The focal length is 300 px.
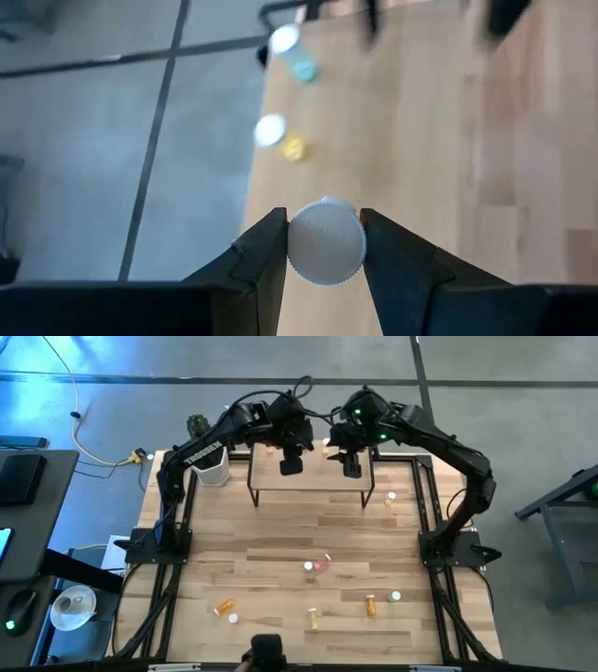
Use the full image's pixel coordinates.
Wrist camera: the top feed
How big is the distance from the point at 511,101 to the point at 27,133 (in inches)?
122.10

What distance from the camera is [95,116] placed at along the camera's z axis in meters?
2.067

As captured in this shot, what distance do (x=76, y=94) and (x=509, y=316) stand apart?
2.812 meters

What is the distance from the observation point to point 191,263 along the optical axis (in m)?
1.514

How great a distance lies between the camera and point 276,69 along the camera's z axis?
13.16 inches

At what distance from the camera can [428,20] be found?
0.908ft

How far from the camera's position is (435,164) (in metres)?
0.248

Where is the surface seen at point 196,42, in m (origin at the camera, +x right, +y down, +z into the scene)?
(-0.644, -0.780, 1.844)

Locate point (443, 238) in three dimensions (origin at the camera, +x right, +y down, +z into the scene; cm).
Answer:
(11.0, 5.3, 23.3)

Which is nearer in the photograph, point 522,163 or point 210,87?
point 522,163

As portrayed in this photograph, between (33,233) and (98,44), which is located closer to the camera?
(33,233)

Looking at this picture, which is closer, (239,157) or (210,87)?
(239,157)

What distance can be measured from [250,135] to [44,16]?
254.7 centimetres

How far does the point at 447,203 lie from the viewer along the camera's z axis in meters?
0.238

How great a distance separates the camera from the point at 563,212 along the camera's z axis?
1.069 ft

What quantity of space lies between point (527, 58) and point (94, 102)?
2476 mm

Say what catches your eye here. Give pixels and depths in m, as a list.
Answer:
- green bottle (291, 50): 0.270 m
- yellow bottle (282, 139): 0.246 m

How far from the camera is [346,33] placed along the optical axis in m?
0.307
